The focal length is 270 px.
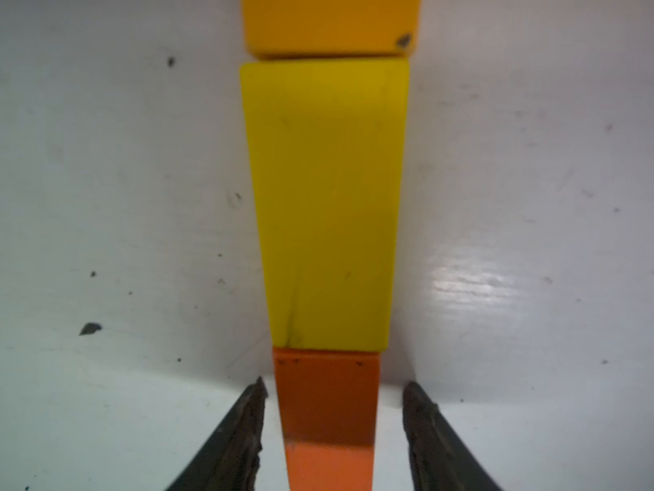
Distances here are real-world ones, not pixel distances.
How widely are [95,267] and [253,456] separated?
0.239ft

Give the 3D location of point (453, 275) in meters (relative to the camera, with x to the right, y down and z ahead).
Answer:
(0.035, 0.008, 0.076)

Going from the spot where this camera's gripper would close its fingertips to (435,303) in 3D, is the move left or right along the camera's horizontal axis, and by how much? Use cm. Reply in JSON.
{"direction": "right", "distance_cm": 2.9}

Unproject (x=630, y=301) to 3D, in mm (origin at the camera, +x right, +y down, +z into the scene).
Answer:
(83, 14, 73)

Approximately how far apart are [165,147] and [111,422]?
113 millimetres

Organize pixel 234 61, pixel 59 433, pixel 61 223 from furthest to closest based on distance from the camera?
pixel 59 433, pixel 61 223, pixel 234 61

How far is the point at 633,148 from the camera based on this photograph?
0.192 feet

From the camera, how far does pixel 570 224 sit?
0.067 m

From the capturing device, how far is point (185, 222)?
0.077 metres

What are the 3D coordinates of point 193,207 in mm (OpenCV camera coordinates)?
(-36, -10, 75)

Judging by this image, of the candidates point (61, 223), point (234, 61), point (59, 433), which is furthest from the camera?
point (59, 433)

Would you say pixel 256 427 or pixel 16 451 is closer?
pixel 256 427

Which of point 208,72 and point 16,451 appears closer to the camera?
point 208,72

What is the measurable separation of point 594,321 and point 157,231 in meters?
0.126

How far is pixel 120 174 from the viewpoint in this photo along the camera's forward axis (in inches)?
2.88

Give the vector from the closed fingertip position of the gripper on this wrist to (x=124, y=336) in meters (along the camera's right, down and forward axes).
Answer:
(-0.072, -0.020, 0.001)

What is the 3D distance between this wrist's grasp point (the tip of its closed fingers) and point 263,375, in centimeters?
2.6

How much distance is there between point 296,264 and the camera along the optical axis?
0.206ft

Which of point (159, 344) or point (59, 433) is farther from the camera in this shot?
point (59, 433)

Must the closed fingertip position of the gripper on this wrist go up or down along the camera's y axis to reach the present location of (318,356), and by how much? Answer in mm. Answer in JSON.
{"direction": "up", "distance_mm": 22}

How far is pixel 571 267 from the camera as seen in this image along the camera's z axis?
71 millimetres

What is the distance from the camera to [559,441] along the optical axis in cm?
9.6

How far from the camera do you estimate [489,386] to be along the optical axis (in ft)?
0.296

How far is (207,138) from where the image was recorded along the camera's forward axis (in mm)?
68

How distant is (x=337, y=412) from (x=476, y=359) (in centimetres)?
4.6

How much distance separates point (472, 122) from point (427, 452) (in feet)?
0.256

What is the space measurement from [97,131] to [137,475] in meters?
0.143
